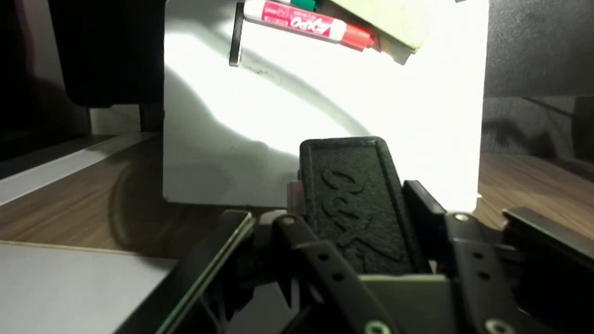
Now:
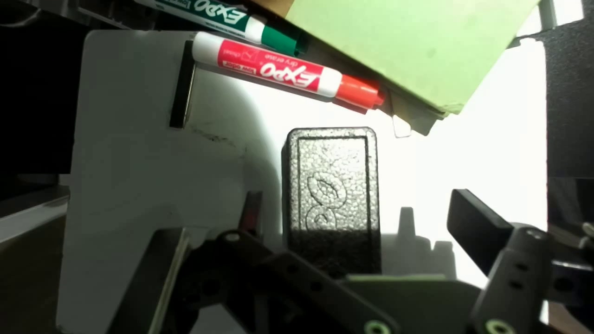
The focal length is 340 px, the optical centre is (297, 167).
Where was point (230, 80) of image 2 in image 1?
[268, 31]
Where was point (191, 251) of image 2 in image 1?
on the gripper
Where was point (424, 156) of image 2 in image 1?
[402, 80]
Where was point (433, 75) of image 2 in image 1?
[405, 23]
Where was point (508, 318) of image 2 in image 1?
on the gripper
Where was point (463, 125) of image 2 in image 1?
[429, 57]
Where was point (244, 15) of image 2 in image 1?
out of view
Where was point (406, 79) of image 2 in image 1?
[387, 26]
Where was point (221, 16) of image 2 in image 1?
out of view
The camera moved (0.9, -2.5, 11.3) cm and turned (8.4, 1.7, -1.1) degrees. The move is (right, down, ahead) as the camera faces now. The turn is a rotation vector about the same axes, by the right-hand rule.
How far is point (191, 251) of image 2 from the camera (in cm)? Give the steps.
In image 1: it moves with the camera, so can't triangulate
Depth by eye: about 11.2 cm
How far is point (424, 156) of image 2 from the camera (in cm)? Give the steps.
In image 1: (402, 80)
Lens distortion: small
Without the rotation = (402, 80) rotated by (-8.4, -1.7, 1.1) degrees = (390, 134)
Disparity in x = 390 - 424 = -34 px
Pixels from centre = 390 - 297 = 93 px
Depth = (focal length * move right - pixels from centre * move ahead) / disparity = (340 * 0.9 - 93 * 11.3) / (-34) = (306 - 1050.9) / (-34) = -744.9 / (-34) = 21.9 cm
